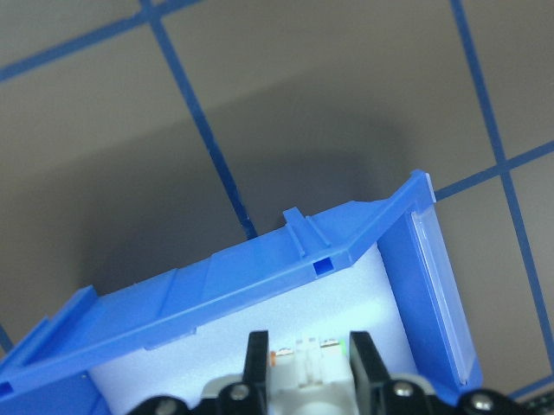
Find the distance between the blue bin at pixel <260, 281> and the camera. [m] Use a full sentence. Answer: The blue bin at pixel <260, 281> sits 0.23 m from the camera.
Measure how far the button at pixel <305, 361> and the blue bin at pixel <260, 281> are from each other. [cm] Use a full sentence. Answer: The button at pixel <305, 361> and the blue bin at pixel <260, 281> sit about 8 cm from each other.
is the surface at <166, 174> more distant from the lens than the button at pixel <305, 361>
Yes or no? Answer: Yes
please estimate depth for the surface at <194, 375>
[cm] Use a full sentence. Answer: The surface at <194, 375> is at a depth of 36 cm.
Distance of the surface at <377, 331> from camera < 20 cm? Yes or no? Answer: No
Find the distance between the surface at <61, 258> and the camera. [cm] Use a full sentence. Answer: The estimated depth of the surface at <61, 258> from the camera is 35 cm.
